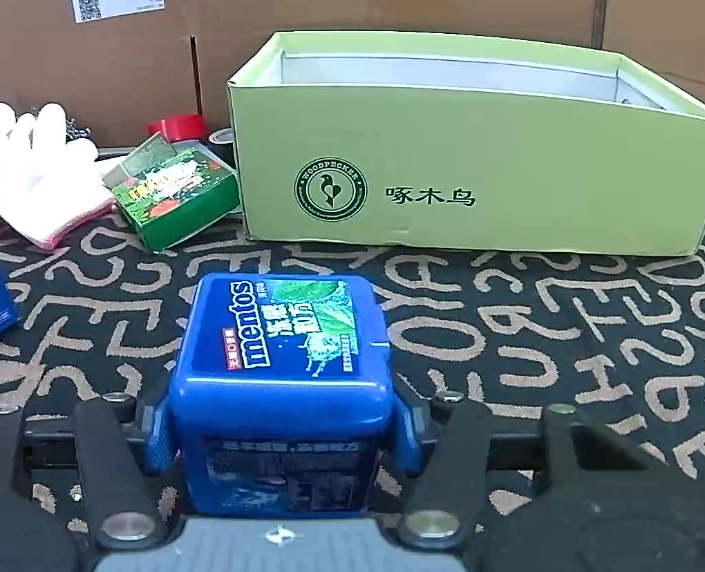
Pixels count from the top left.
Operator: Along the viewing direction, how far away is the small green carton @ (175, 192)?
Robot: About 26.8 centimeters.
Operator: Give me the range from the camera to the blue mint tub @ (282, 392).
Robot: About 10.1 centimeters.
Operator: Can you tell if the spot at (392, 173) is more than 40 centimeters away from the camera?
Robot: No.
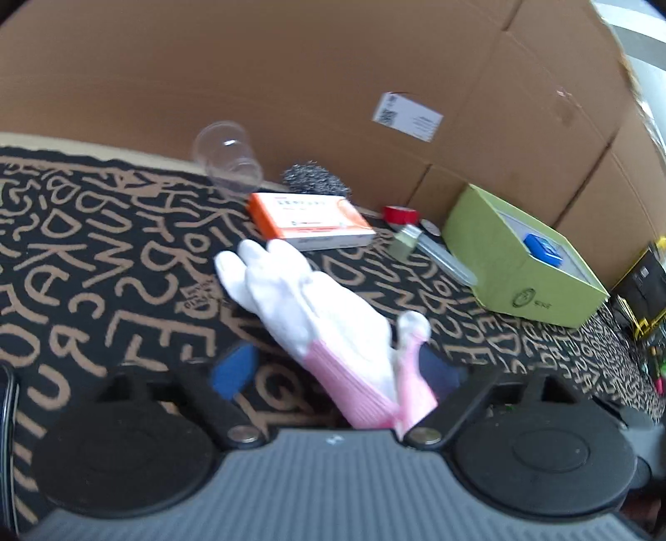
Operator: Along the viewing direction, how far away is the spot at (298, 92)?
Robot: About 29.7 centimeters.
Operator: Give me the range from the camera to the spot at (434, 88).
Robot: About 30.6 centimeters.
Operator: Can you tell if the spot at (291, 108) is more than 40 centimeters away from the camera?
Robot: No.
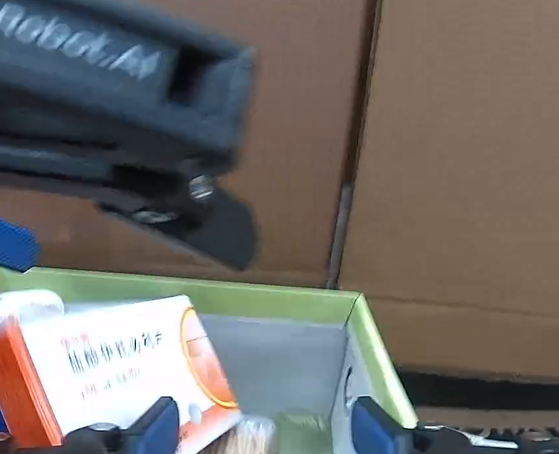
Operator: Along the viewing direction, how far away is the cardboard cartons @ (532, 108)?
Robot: About 25.9 centimeters.
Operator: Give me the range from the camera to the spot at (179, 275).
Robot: About 26.4 centimeters.
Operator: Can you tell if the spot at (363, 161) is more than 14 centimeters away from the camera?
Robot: Yes.
